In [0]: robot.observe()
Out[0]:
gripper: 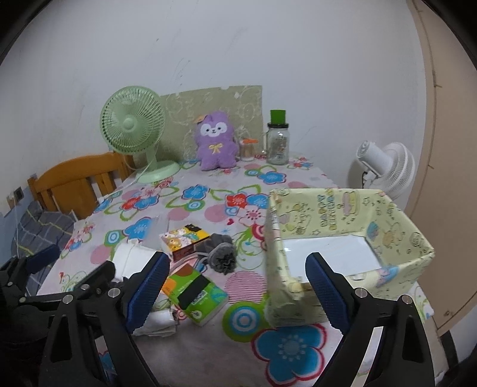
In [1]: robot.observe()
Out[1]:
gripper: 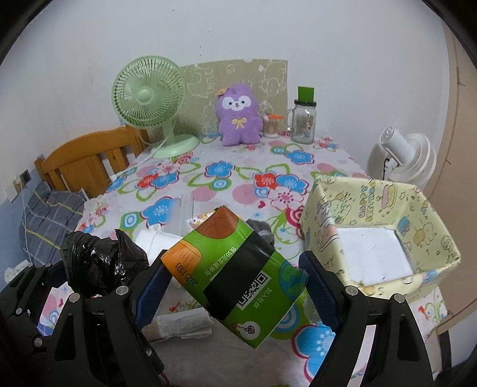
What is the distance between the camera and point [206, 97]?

approx. 58.4 cm

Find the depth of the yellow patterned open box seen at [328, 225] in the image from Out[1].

approx. 15.5 cm

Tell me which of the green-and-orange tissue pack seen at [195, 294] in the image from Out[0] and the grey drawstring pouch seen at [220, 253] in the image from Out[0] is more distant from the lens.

the grey drawstring pouch

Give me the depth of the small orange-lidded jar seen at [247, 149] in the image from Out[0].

approx. 63.6 cm

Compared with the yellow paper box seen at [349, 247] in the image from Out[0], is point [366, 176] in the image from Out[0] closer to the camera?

no

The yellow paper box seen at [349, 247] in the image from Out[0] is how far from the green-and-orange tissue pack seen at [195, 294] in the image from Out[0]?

approx. 24.6 cm

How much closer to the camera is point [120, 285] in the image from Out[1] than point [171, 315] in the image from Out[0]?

8.6 cm

